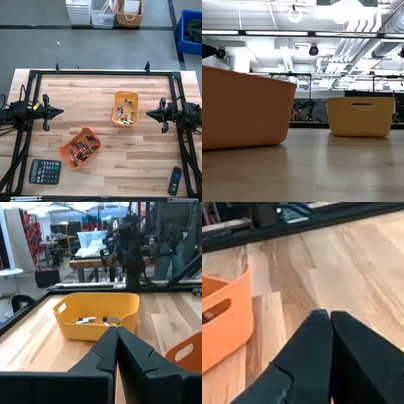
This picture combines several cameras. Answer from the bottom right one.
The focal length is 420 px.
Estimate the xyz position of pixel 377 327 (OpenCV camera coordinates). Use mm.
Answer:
(77, 24, 437)

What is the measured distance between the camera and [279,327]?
47.6cm

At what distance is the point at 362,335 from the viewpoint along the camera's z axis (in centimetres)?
8.9

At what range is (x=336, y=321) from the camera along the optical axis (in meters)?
0.099

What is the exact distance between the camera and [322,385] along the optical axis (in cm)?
6.8

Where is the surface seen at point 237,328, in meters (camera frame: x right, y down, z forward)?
(-0.068, 0.025, 0.434)

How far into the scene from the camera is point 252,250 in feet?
2.363

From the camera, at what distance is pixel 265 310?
51.7cm

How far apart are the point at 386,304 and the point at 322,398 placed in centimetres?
42.2

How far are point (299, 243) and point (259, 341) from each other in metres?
0.293

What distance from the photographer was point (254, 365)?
417 mm

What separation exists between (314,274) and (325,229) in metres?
0.187

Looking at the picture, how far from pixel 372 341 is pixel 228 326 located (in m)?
0.347

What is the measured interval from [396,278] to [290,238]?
26.9cm

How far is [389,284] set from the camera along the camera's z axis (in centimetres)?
51.5

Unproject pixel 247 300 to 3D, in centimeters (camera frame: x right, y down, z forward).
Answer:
(-5.9, -0.4, 44.4)

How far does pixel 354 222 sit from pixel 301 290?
10.11 inches

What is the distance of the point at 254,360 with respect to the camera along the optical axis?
1.398 ft
